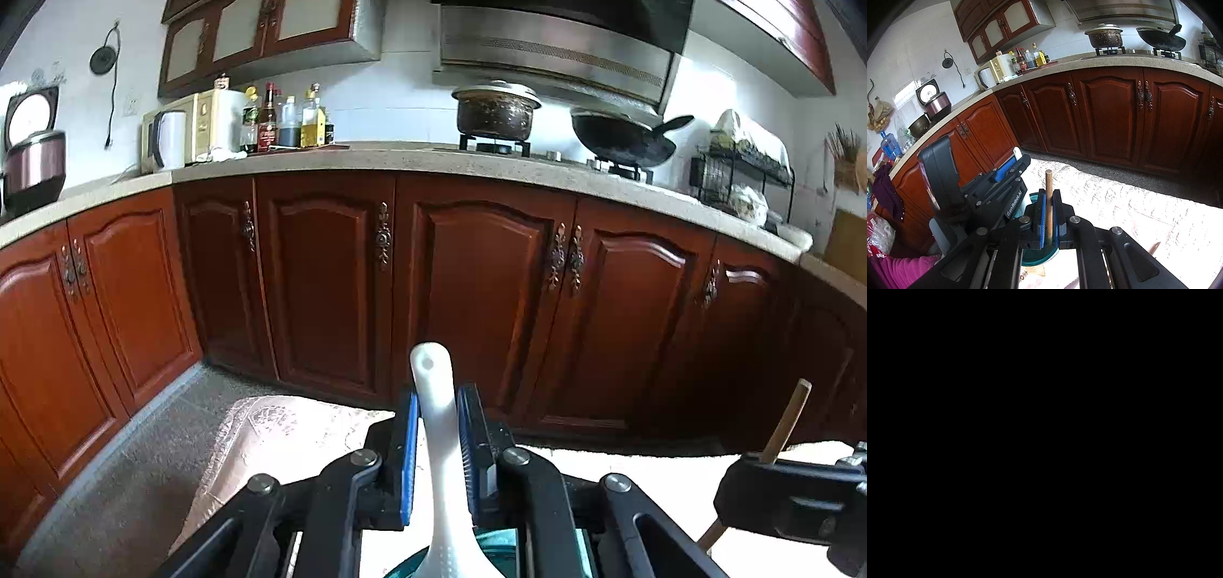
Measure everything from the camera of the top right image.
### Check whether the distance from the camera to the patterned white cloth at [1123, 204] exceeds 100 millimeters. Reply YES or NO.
YES

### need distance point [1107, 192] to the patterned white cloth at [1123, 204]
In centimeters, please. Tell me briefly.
Going straight from point [1107, 192] to the patterned white cloth at [1123, 204] covers 4.3 centimeters.

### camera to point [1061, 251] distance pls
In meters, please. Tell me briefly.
The estimated depth of point [1061, 251] from the camera is 0.243 meters.

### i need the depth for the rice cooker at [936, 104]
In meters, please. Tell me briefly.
The rice cooker at [936, 104] lies at roughly 0.795 meters from the camera.

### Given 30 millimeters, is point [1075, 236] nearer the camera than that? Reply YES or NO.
NO

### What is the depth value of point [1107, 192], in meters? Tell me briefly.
From the lens, point [1107, 192] is about 0.267 meters away.

